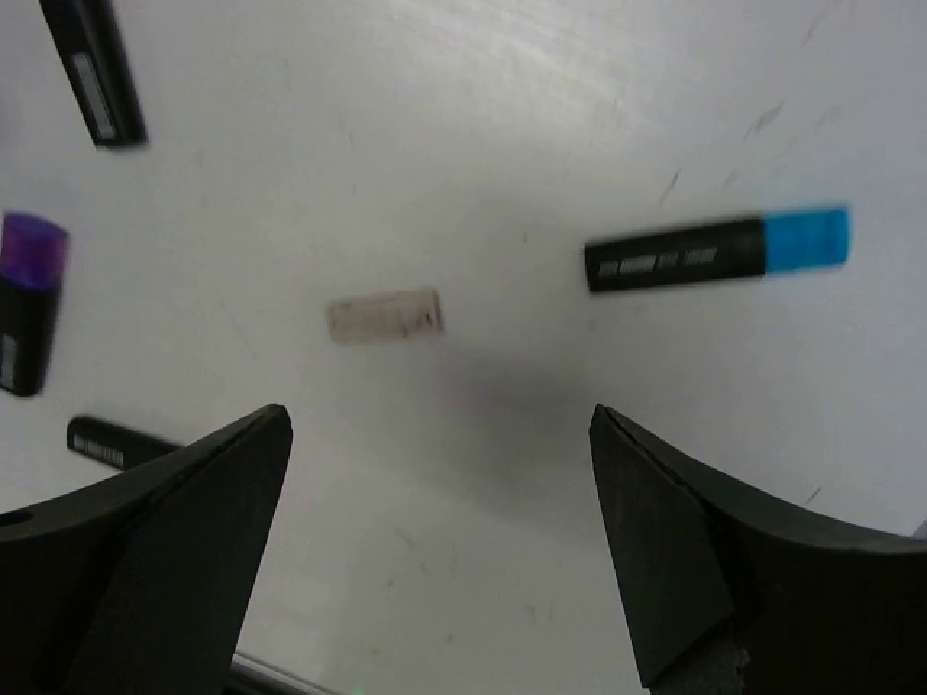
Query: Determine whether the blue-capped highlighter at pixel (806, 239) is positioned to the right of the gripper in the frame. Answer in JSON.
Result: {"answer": true}
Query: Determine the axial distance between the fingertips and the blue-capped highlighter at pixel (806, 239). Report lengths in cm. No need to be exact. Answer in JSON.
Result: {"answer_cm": 10}
